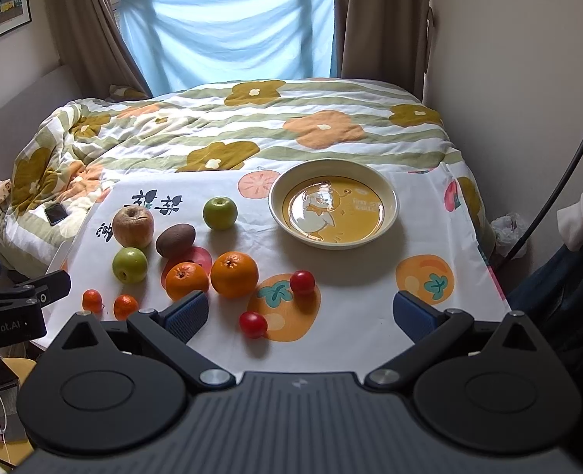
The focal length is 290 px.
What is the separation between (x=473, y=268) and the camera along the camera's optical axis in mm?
323

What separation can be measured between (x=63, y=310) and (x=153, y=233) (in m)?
0.21

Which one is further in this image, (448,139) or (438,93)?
(438,93)

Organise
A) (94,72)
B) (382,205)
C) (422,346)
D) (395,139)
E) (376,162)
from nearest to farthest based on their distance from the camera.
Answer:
(422,346) < (382,205) < (376,162) < (395,139) < (94,72)

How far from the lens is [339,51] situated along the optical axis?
1.37m

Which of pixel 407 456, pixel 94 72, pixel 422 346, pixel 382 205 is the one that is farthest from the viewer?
pixel 94 72

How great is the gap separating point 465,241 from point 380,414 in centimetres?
38.4

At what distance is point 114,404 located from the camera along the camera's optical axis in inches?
1.68

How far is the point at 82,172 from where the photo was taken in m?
0.98

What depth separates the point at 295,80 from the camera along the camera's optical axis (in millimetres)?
1273

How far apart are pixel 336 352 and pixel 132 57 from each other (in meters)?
1.93

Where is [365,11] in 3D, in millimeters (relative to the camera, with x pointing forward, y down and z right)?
(1102, -1148, 371)

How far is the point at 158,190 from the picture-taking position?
0.53 metres

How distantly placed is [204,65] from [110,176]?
1.01 m

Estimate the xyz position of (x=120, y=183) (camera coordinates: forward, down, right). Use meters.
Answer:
(0.556, -0.115, -0.382)

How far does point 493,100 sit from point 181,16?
65.99 inches

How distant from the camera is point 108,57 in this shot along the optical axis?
1.28m

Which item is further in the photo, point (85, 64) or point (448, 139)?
point (85, 64)

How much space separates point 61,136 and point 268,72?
1224mm

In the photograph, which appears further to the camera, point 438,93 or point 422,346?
point 438,93

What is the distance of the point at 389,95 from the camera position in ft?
3.91

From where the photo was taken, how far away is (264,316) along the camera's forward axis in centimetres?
35.3

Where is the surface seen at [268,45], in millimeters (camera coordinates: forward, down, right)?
(1424, -1124, -145)
